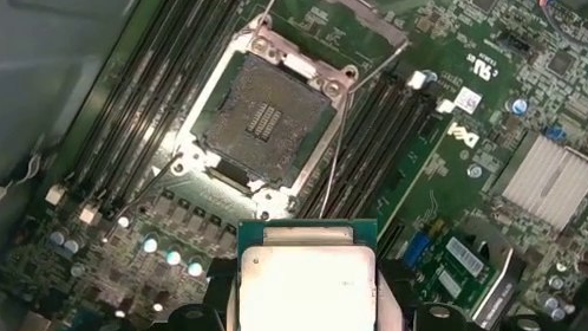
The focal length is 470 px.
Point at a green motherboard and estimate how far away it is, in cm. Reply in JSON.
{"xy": [312, 63], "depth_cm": 25.0}
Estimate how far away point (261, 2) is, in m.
0.257
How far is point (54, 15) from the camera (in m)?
0.172
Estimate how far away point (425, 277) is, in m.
0.248
